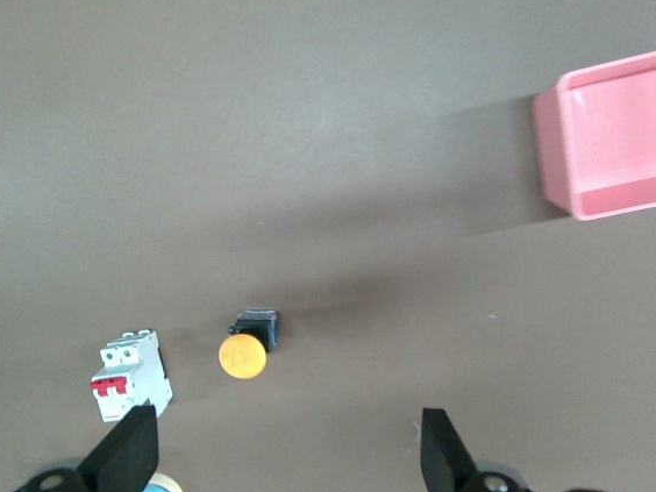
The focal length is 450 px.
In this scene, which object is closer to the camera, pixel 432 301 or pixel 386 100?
pixel 386 100

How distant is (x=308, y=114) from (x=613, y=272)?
317 millimetres

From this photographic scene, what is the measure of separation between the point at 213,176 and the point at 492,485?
0.367 m

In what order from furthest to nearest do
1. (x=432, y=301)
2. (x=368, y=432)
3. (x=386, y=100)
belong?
1. (x=368, y=432)
2. (x=432, y=301)
3. (x=386, y=100)

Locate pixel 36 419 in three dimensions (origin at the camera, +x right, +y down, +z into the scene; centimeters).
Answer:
(-31.4, 18.7, 47.4)

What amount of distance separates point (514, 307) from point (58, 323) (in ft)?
1.490

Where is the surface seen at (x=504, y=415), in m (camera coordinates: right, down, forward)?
(0.177, 0.171, 0.448)

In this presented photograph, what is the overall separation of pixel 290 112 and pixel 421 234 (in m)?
0.163

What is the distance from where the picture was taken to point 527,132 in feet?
1.308

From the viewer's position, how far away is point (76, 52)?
15.87 inches

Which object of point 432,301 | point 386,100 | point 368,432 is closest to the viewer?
point 386,100

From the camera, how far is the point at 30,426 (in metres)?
0.476

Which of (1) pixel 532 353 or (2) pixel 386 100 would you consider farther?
(1) pixel 532 353

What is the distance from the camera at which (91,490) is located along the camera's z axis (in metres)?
0.110

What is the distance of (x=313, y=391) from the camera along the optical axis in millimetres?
453

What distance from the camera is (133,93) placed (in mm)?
408

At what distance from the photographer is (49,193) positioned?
0.428m

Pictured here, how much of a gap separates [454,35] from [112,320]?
1.372 feet

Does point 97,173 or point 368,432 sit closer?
point 97,173

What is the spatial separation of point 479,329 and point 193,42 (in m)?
0.373

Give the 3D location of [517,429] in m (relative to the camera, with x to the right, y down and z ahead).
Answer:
(0.192, 0.186, 0.451)

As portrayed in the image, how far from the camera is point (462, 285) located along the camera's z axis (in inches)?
16.78

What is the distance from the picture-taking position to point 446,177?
0.409 metres
